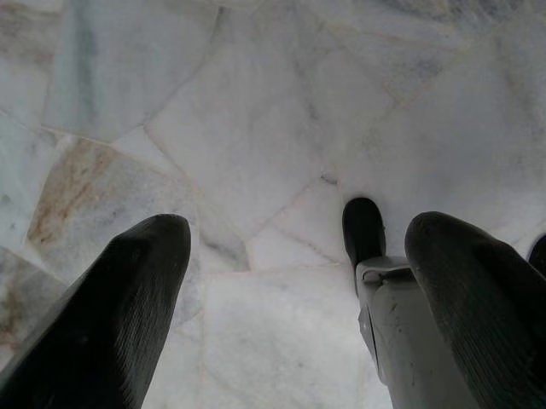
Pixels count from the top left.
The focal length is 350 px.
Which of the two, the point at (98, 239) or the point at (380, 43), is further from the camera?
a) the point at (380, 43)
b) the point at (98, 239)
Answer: b)
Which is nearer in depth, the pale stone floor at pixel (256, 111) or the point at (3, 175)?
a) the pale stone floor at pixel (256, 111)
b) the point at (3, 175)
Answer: a)
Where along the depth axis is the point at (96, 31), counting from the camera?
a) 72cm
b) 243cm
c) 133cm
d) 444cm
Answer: a)
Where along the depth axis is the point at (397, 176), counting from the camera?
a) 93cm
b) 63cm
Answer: b)
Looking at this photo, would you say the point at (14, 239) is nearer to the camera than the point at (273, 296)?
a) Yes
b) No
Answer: b)
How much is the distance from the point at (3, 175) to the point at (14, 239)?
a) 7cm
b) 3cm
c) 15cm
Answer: c)
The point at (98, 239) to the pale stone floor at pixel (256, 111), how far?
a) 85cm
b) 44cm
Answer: b)
